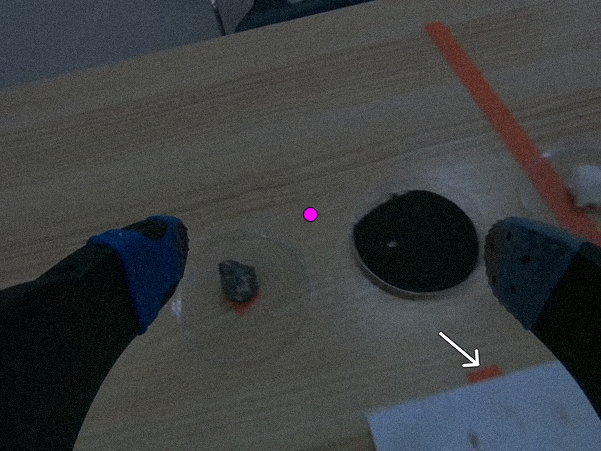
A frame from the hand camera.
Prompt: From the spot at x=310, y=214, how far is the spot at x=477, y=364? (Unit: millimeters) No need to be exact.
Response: Approximately 147 millimeters

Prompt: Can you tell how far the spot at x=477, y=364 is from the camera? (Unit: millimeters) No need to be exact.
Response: Approximately 215 millimeters

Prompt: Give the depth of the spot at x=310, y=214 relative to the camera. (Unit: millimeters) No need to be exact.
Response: Approximately 279 millimeters

